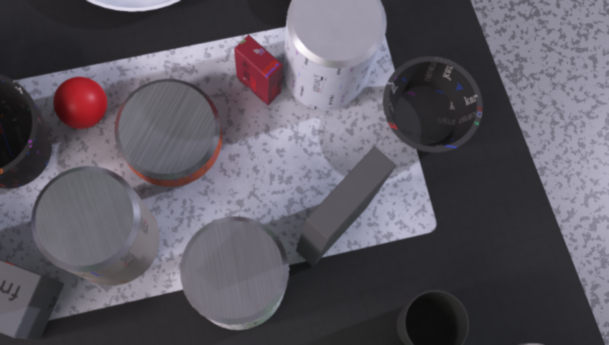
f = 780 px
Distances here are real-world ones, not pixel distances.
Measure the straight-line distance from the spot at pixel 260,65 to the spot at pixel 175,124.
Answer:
8 centimeters
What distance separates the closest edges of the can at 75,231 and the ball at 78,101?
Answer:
6 centimeters
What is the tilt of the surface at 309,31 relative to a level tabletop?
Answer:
0 degrees
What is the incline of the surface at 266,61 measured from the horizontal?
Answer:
0 degrees
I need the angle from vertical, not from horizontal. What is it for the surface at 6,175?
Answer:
2 degrees
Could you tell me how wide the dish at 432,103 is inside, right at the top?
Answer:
7 centimeters
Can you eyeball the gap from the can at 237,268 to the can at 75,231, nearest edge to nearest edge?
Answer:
3 centimeters
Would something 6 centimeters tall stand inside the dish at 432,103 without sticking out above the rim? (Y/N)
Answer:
N
